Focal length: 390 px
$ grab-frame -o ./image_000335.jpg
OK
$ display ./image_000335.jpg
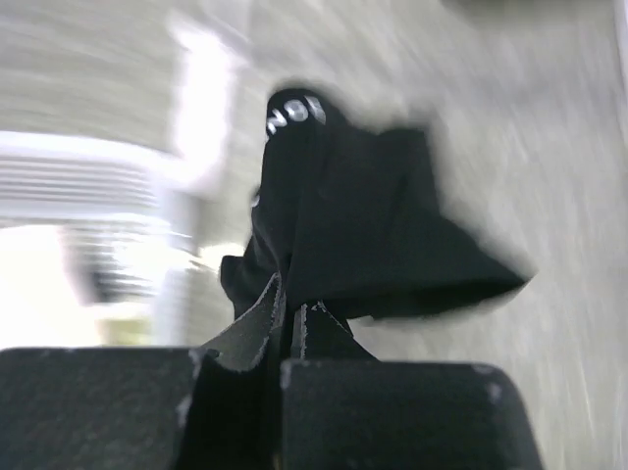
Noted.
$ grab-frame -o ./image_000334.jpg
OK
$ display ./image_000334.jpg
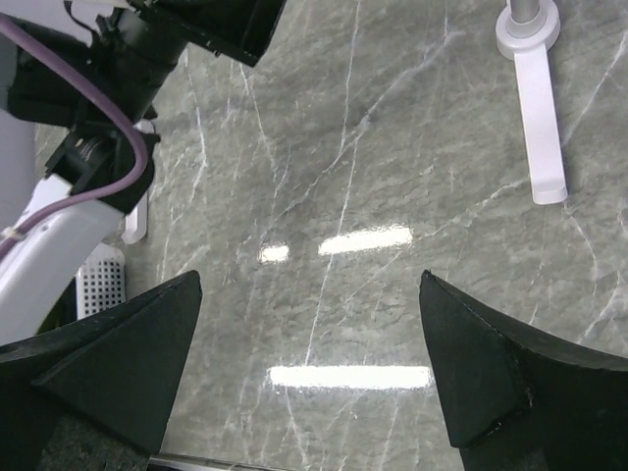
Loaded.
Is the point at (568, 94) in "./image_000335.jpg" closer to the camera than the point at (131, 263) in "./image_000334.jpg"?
yes

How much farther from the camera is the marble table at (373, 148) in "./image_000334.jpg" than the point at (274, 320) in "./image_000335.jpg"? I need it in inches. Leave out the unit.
15.2

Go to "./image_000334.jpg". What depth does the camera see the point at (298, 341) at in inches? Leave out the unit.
20.0

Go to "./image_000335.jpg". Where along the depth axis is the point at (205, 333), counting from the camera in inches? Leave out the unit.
16.2

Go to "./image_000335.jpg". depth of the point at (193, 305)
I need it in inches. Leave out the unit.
16.3

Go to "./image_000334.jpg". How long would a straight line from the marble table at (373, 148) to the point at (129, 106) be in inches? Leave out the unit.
10.8

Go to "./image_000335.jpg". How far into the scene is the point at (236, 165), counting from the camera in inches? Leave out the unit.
17.8

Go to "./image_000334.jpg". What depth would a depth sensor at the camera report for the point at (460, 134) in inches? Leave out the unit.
17.1

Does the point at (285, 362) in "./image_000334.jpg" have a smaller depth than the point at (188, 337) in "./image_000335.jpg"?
no

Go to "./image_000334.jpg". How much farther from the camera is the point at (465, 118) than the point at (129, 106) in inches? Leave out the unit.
4.0

